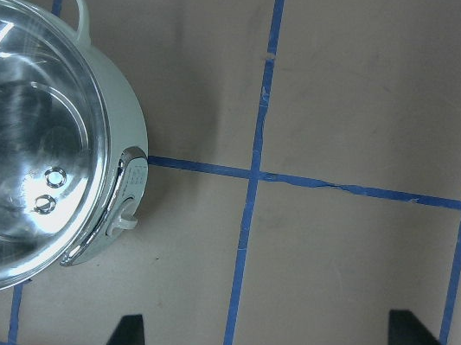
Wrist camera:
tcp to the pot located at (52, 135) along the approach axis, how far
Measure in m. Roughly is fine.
around 0.26 m
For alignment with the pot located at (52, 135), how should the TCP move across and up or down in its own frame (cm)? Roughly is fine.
left by 20 cm / up by 8 cm
